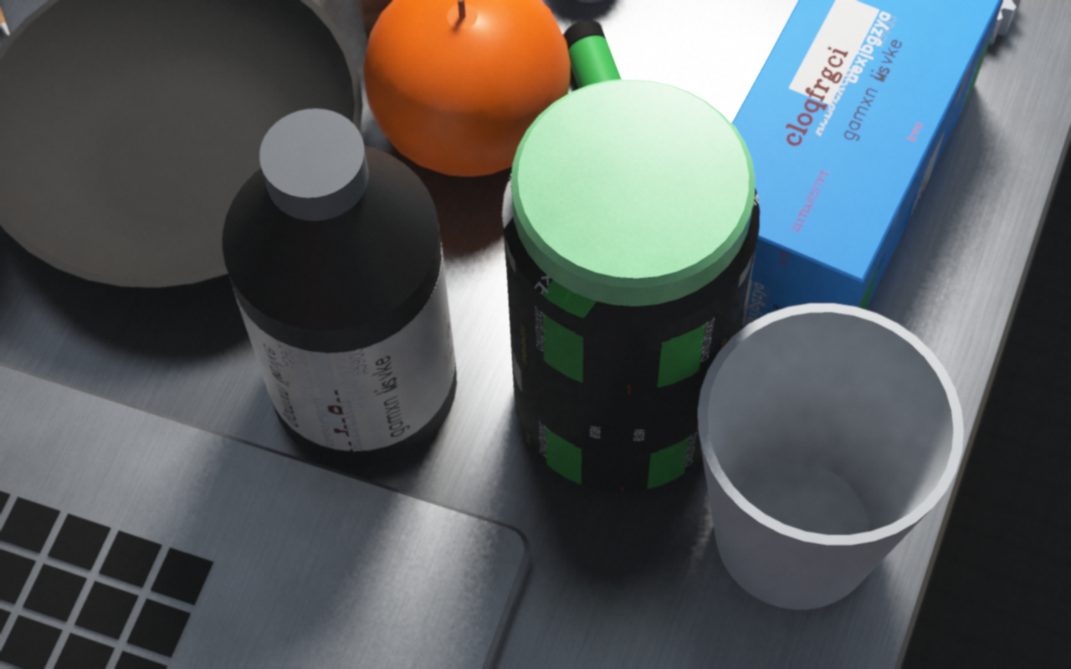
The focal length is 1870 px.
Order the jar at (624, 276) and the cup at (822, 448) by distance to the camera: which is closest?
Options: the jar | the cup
the jar
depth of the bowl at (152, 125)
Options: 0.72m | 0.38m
0.72m
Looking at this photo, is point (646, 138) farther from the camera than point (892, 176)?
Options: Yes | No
No
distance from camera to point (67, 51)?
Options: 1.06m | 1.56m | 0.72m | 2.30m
0.72m
